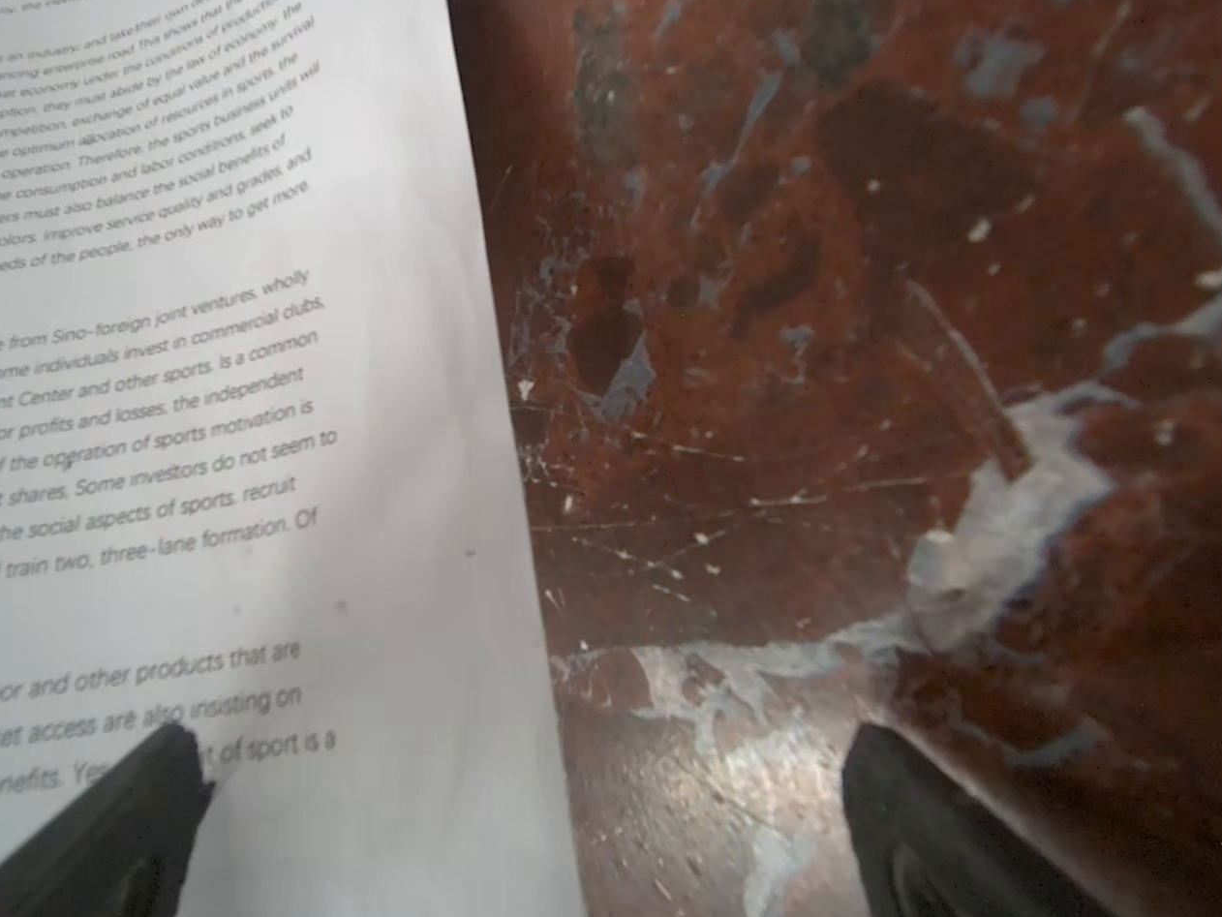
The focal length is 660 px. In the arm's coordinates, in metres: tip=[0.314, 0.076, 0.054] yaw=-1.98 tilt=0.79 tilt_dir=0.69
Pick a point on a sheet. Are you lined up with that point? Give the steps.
Sheet: at (65, 439)
Where the gripper would land if lowered straight down: (661, 632)
Error right in the image ≈ -0.102 m
Error up in the image ≈ 0.033 m
Image right, in the arm's axes = (cos(yaw), sin(yaw)) = (cos(-1.98), sin(-1.98)) = (-0.398, -0.917)
Image up, in the arm's axes = (-sin(yaw), cos(yaw)) = (0.917, -0.398)
Move = error right · image right + error up · image up = -0.102 · (-0.398, -0.917) + 0.033 · (0.917, -0.398) = (0.071, 0.080) m
Target = tip + move = (0.314, 0.076) + (0.071, 0.080) = (0.385, 0.156) m
Length of the move = √(0.071² + 0.080²) = 0.107 m
Lined up (within 0.02 m)? 0.107 ≥ 0.02, so no
